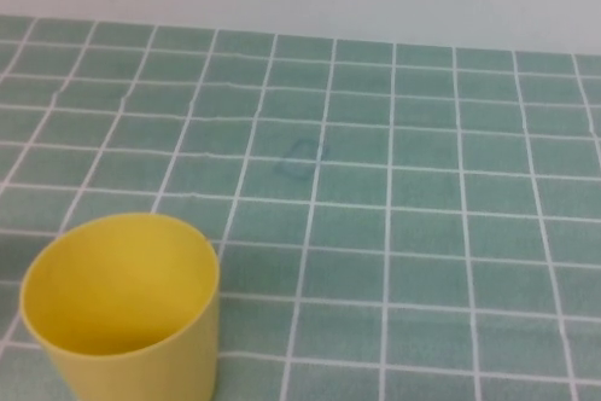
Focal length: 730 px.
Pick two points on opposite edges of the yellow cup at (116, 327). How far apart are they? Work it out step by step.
Physical span ~ 7.5 cm
Edge pixels: (27, 327), (217, 327)
Apparent span = 217 - 27 = 190 px
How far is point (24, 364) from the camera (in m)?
0.37
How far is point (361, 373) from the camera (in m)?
0.38
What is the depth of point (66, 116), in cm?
51.8
